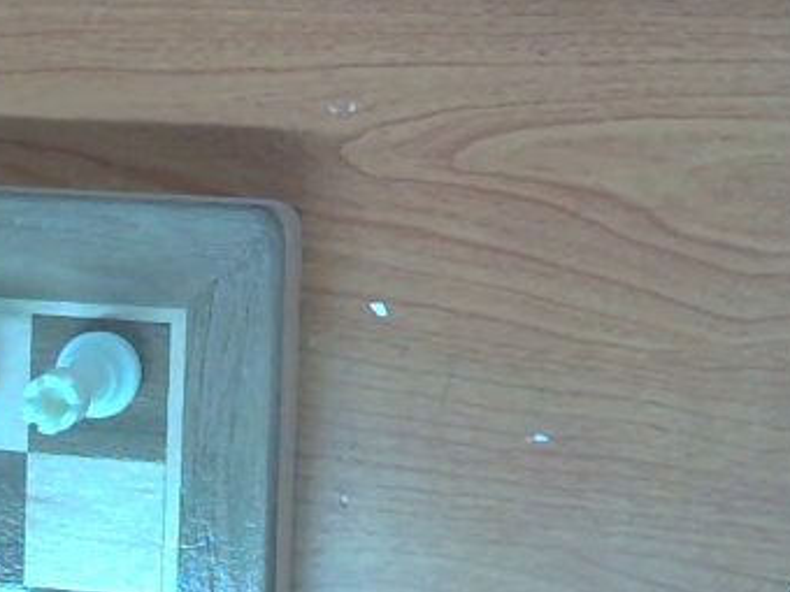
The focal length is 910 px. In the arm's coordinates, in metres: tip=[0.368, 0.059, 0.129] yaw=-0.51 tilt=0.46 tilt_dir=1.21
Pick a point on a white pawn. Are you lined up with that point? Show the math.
White pawn: pixel (94, 379)
Going straight down, the gripper lands at: (425, 310)
Gap right in the picture ~ -0.064 m
Gap up in the picture ~ -0.010 m
Picture right, in the arm's axes = (cos(yaw), sin(yaw)) = (cos(-0.51), sin(-0.51)) = (0.873, -0.488)
Picture up, in the arm's axes = (-sin(yaw), cos(yaw)) = (0.488, 0.873)
Move = gap right * picture right + gap up * picture up = -0.064 * (0.873, -0.488) + (-0.010) * (0.488, 0.873) = (-0.061, 0.023) m
New position = tip + move = (0.368, 0.059) + (-0.061, 0.023) = (0.307, 0.082) m
Distance to move = sqrt((-0.061)**2 + 0.023**2) = 0.065 m
Lined up (within 0.02 m)? 0.065 >= 0.02, so no
